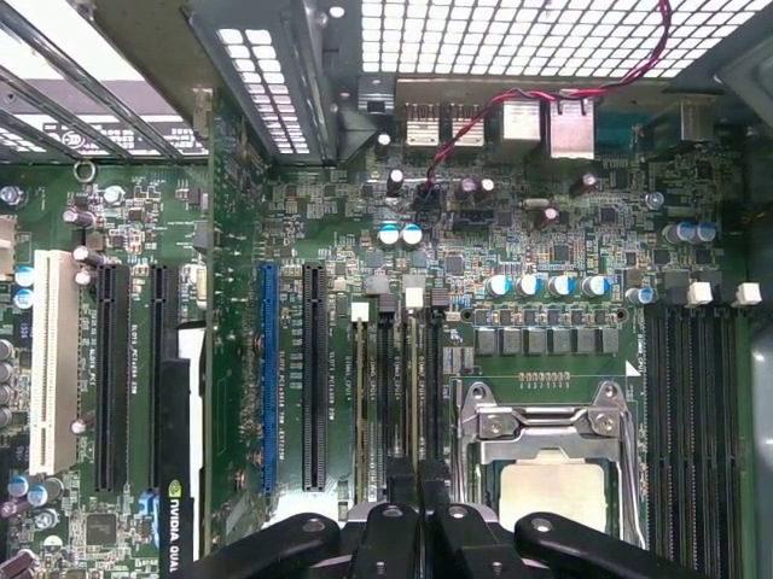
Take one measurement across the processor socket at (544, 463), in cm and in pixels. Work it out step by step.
True size ≈ 7.6 cm
Opposite edges: (458, 463), (637, 463)
Apparent size = 637 - 458 = 179 px
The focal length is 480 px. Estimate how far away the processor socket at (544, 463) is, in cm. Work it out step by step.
Distance = focal length * true size / apparent size = 480 * 7.6 / 179 = 20.4 cm
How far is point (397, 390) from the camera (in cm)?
19.6
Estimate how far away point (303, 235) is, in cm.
20.0
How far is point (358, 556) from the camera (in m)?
0.082
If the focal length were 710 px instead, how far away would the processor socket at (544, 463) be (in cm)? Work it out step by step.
Distance = focal length * true size / apparent size = 710 * 7.6 / 179 = 30.1 cm
